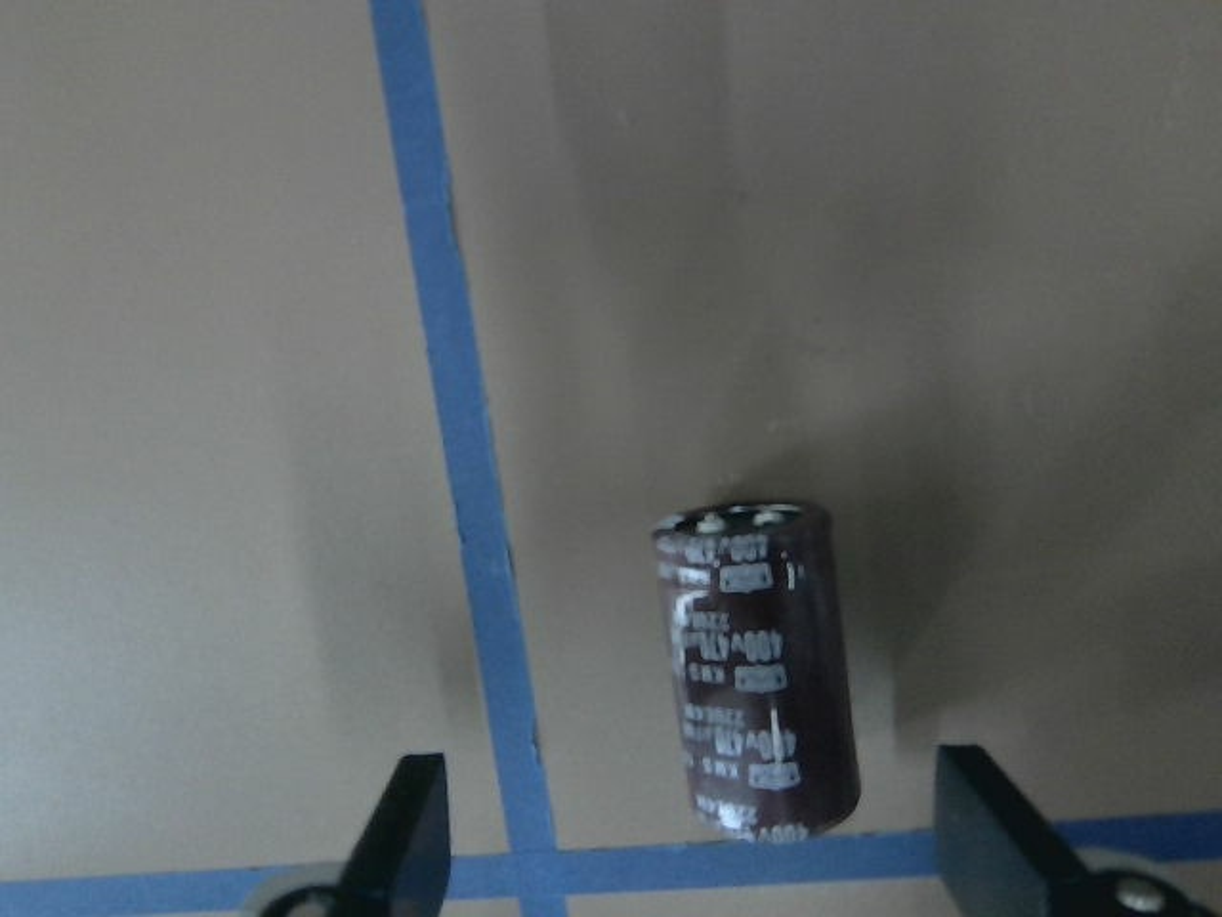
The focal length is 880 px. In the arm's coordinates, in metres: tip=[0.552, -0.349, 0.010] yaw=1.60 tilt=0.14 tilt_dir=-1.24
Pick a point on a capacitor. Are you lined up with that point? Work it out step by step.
Capacitor: at (745, 568)
Where the gripper would land: (684, 778)
Offset right in the picture ≈ 0.010 m
Offset up in the picture ≈ 0.044 m
Picture right, in the arm's axes = (cos(yaw), sin(yaw)) = (cos(1.60), sin(1.60)) = (-0.029, 1.000)
Picture up, in the arm's axes = (-sin(yaw), cos(yaw)) = (-1.000, -0.029)
Move = offset right × picture right + offset up × picture up = 0.010 × (-0.029, 1.000) + 0.044 × (-1.000, -0.029) = (-0.044, 0.009) m
Target = tip + move = (0.552, -0.349) + (-0.044, 0.009) = (0.508, -0.340) m
Distance to move = √((-0.044)² + 0.009²) = 0.045 m
Lined up (within 0.02 m)? 0.045 ≥ 0.02, so no
